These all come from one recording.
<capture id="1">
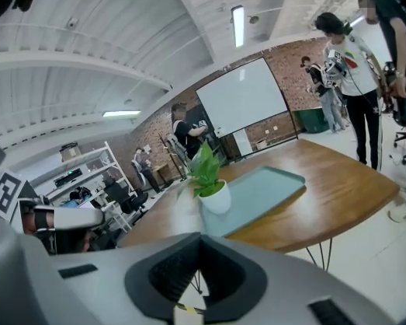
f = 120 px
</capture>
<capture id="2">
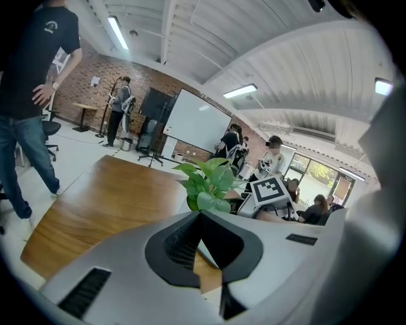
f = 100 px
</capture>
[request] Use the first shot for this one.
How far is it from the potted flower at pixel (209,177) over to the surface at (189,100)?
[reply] I'd say 3.52 m.
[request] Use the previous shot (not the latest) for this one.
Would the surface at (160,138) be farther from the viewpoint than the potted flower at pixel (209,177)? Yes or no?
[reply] yes
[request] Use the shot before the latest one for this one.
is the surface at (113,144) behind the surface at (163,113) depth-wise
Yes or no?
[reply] yes
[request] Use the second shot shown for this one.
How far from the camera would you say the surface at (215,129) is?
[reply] The depth is 1.96 m.
